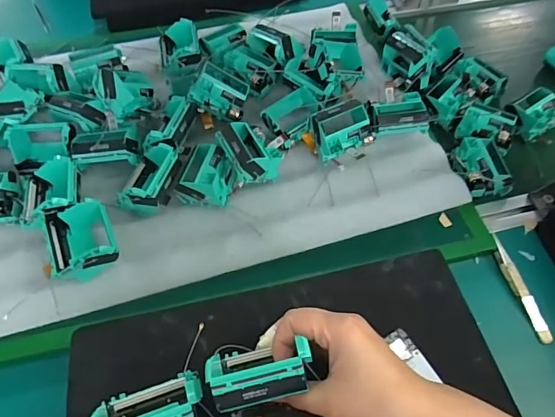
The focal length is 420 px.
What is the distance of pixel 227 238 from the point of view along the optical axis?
17.60 inches

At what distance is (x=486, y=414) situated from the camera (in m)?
0.27

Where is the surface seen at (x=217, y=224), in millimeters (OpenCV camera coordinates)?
(-64, 17, 452)

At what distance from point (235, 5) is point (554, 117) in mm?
512

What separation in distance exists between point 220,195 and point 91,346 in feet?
0.61

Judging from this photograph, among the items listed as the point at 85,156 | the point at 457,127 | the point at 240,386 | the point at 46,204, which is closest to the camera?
the point at 240,386

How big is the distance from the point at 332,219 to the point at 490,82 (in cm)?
30.3

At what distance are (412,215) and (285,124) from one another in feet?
0.65

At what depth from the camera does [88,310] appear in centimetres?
41.1

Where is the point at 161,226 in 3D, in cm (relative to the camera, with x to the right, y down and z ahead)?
(-12.3, 1.9, 45.0)

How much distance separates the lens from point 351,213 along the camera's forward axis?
1.510ft

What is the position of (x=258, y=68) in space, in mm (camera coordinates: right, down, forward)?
(-24, -180, 535)

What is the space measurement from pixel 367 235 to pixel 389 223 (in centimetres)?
2.7

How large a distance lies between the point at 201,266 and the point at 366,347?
0.22 metres

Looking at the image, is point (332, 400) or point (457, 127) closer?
point (332, 400)

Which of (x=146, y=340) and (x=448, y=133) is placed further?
(x=448, y=133)

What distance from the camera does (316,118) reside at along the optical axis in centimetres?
46.0

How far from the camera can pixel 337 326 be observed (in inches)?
11.06

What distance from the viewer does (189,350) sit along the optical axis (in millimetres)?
354

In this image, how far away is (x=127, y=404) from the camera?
12.35 inches

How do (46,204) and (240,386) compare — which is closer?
(240,386)

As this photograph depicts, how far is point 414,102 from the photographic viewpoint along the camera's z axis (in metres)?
0.49

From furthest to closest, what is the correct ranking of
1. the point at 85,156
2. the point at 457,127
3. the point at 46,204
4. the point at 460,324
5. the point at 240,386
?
the point at 457,127
the point at 85,156
the point at 46,204
the point at 460,324
the point at 240,386
